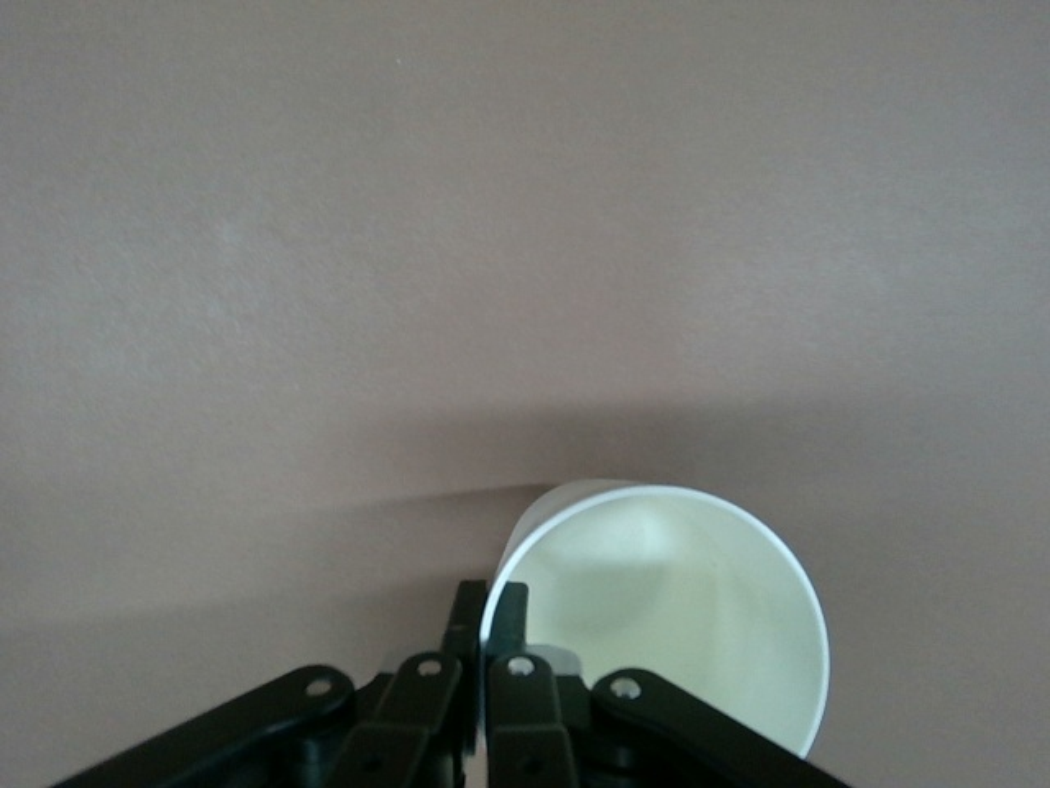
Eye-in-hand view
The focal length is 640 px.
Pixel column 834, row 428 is 0.0 inches above the tabletop.
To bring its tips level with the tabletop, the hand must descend 2.4 inches.
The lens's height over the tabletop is 8.7 inches.
